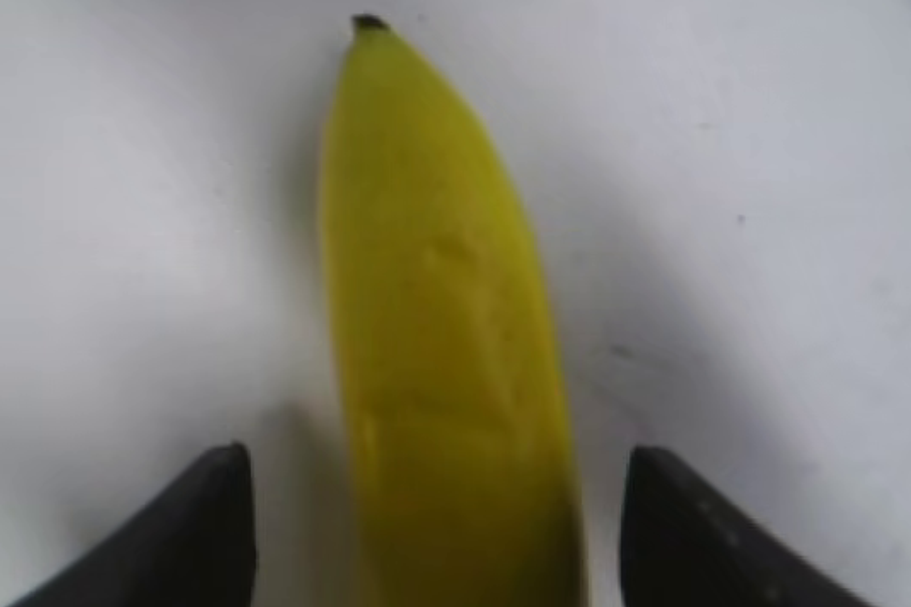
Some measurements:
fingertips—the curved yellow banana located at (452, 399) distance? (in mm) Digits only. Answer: 23
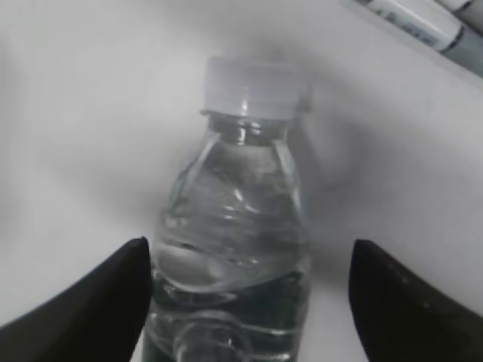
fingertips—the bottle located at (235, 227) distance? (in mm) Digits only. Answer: 23
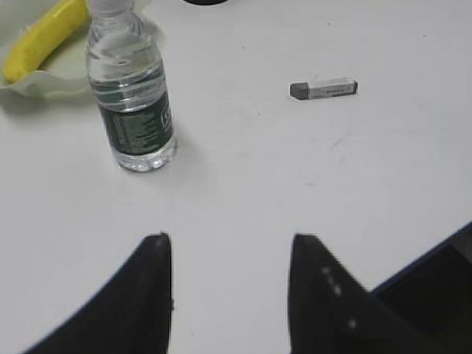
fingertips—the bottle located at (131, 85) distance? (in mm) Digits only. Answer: 278
